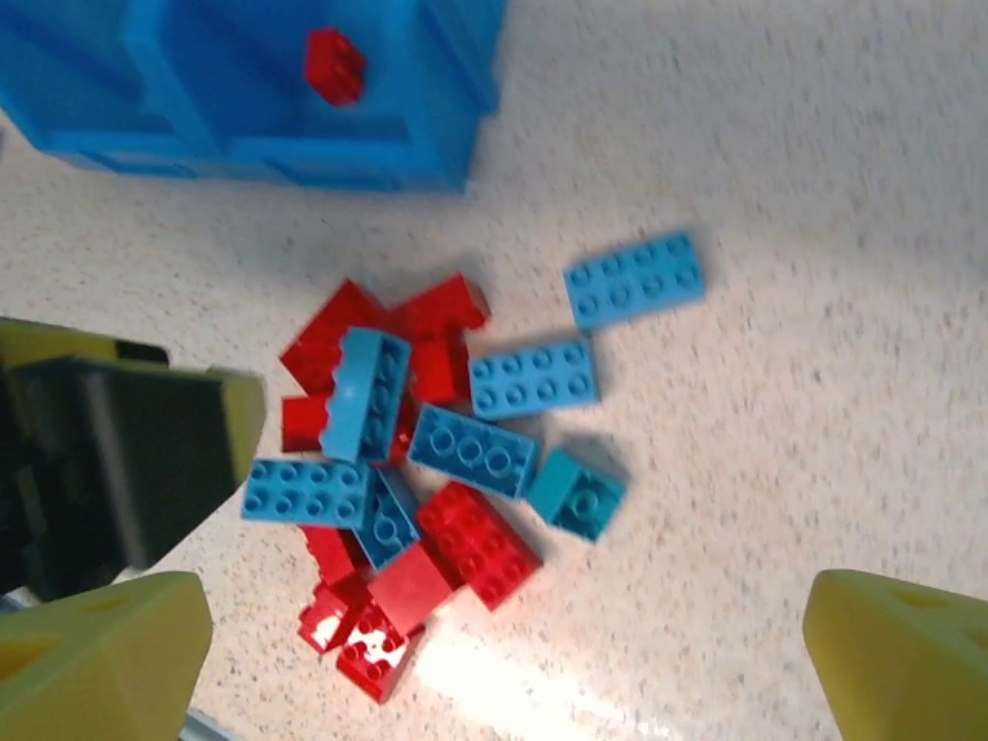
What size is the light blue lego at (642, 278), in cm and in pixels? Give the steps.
Actual size: about 6.3 cm
Edges: (570, 301), (696, 262)
Size in pixels = sqrt((696 - 570)^2 + (301 - 262)^2) = 132 px
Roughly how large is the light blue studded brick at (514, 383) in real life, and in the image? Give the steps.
Actual size: about 6.4 cm
Edges: (471, 392), (594, 368)
Size in pixels = sqrt((594 - 471)^2 + (392 - 368)^2) = 125 px
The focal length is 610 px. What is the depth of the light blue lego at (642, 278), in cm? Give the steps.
Depth = focal length * actual size / size in pixels = 610 * 6.3 / 132 = 29.1 cm
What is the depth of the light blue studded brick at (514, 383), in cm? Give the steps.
Depth = focal length * actual size / size in pixels = 610 * 6.4 / 125 = 31.2 cm
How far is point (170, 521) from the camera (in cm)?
17.3
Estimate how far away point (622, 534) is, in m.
0.301
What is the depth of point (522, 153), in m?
0.346
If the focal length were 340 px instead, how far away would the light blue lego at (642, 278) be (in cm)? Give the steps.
Depth = focal length * actual size / size in pixels = 340 * 6.3 / 132 = 16.2 cm
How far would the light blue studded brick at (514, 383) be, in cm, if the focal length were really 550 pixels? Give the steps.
Depth = focal length * actual size / size in pixels = 550 * 6.4 / 125 = 28.2 cm
